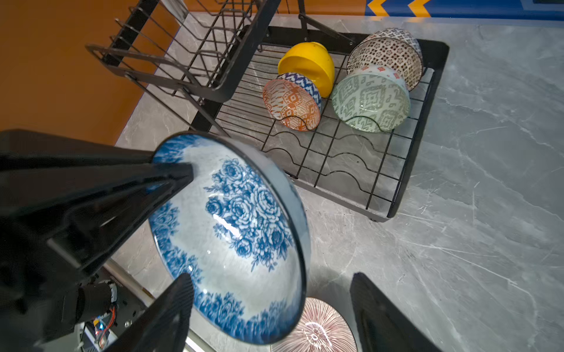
Getting the TCP in line with the pale green bowl at x=369, y=100 takes 177 mm to the right and 32 mm up.
The left-right offset of the dark-patterned bowl at x=388, y=52 with respect to the end effector is 170 mm to the right.
The three-part move needed to put the fingertips on the yellow bowl at x=312, y=63 is 67 mm to the right, 88 mm up and 311 mm forward.
Distance from the fingertips to the orange-white bowl at x=290, y=103: 368 mm.
To line the gripper up with the dish rack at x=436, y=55, it should move 271 mm to the right and 100 mm up.
To be level with the dark-patterned bowl at x=388, y=52, the gripper must still advance 268 mm.
The gripper-frame vertical offset from the gripper line to the dark-patterned bowl at x=388, y=52 comes out to 103 mm up.
